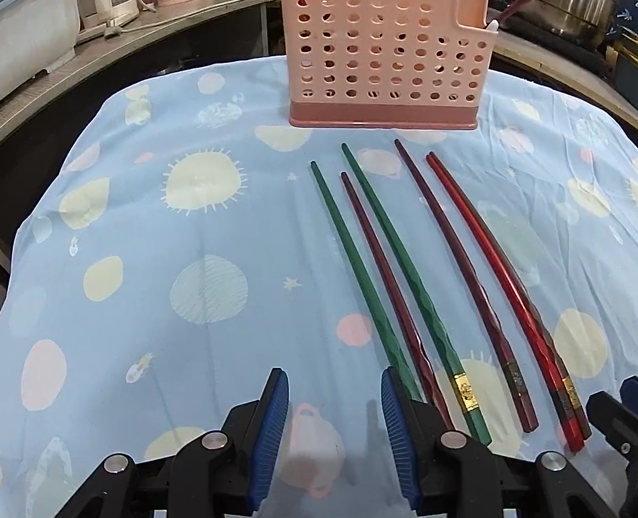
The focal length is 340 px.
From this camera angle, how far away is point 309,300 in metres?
0.186

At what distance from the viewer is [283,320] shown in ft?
0.584

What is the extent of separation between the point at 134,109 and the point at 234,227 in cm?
23.4

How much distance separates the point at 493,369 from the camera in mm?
156

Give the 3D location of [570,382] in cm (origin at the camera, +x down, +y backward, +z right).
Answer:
(6.8, -14.5, 14.4)

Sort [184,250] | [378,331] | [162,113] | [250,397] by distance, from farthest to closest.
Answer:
[162,113]
[184,250]
[378,331]
[250,397]

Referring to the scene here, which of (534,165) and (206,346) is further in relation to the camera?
(534,165)

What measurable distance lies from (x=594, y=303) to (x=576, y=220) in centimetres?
8.1

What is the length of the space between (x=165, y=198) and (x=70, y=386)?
0.150 m

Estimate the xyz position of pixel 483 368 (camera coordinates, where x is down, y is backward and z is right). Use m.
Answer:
(0.057, -0.157, 0.086)

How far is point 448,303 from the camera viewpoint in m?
0.182

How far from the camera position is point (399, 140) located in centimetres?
27.5

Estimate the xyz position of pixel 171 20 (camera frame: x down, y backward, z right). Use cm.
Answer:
(-42.6, -44.7, -26.1)

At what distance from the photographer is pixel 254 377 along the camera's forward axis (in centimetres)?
15.9

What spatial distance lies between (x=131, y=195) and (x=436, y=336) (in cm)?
24.4

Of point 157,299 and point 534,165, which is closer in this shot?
point 157,299

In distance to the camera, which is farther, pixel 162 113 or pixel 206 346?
pixel 162 113

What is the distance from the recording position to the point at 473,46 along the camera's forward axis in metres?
0.230

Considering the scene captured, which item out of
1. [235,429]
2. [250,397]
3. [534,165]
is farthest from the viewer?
[534,165]

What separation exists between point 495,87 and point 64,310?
48.7 cm

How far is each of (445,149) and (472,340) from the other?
17.4cm

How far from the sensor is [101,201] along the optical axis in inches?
9.30

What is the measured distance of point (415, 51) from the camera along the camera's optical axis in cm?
23.6
